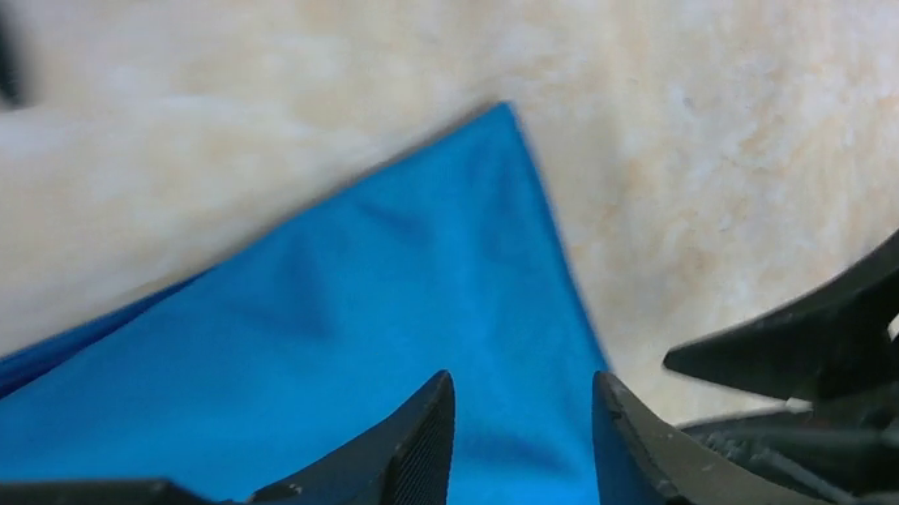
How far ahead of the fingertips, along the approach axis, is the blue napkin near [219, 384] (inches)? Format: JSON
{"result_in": 1.2}
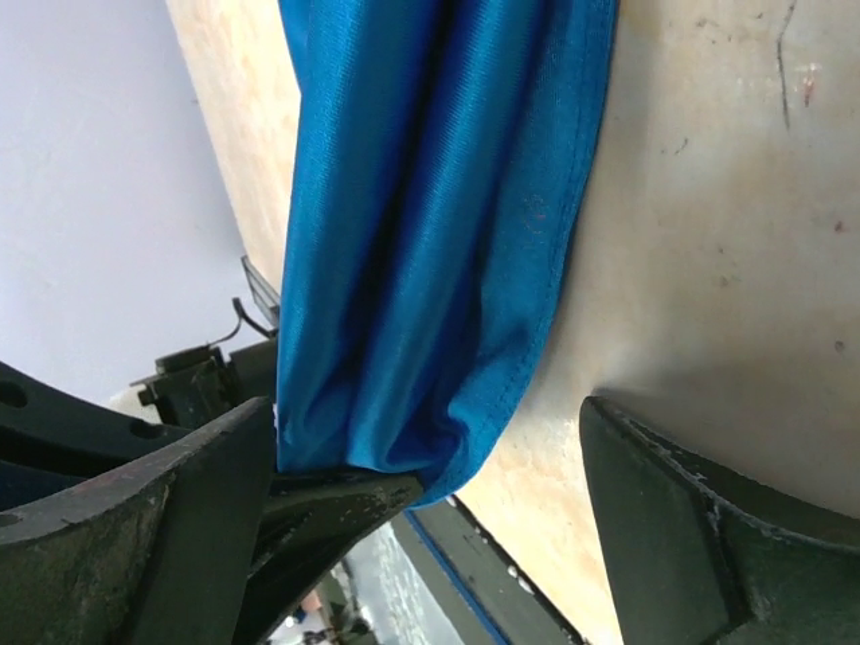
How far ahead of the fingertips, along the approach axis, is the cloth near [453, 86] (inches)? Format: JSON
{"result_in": 1.2}
